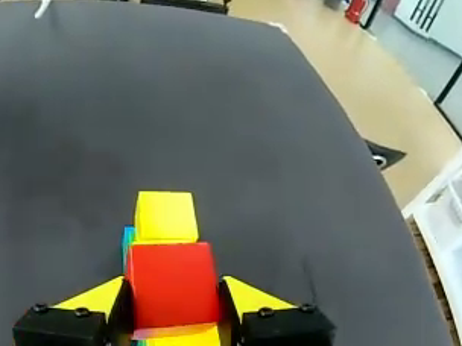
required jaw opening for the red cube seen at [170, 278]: 3 centimeters
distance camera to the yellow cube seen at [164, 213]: 17 centimeters
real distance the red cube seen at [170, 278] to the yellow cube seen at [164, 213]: 5 centimeters
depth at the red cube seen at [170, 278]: 12 centimeters
